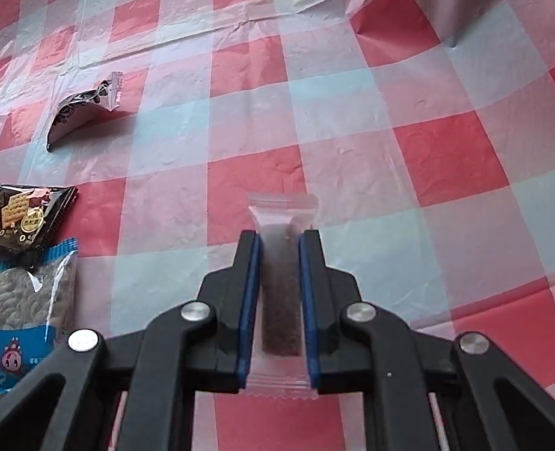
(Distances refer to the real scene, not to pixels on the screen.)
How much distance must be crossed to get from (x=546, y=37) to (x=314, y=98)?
0.509ft

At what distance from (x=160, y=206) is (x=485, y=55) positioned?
22.3 cm

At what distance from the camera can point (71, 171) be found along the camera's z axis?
23.6 cm

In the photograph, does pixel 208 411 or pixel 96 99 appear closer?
pixel 208 411

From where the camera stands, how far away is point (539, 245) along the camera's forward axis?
0.515 ft

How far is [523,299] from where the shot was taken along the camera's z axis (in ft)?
0.489

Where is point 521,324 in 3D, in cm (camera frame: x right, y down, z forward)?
(11.3, 5.4, 14.5)

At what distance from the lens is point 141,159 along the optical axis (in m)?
0.229

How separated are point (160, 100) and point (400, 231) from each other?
0.622 feet

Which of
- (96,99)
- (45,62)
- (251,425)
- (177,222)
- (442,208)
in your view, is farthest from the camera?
(45,62)

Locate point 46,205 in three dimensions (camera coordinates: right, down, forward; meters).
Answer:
(-0.148, -0.006, 0.206)

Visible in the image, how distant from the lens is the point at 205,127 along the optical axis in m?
0.230

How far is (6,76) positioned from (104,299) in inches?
13.14

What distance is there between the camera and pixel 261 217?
12.7 cm

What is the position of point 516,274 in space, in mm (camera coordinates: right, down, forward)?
(116, 30, 155)

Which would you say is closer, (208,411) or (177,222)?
(208,411)

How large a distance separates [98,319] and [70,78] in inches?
9.26

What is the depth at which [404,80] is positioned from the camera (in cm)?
21.7

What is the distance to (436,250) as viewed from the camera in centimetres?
17.0

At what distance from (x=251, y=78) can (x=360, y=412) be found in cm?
21.5

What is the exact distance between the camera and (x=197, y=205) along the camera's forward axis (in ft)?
0.675

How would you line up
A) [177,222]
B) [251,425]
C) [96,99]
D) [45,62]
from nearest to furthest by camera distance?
[251,425] → [177,222] → [96,99] → [45,62]

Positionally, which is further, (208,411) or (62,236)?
(62,236)
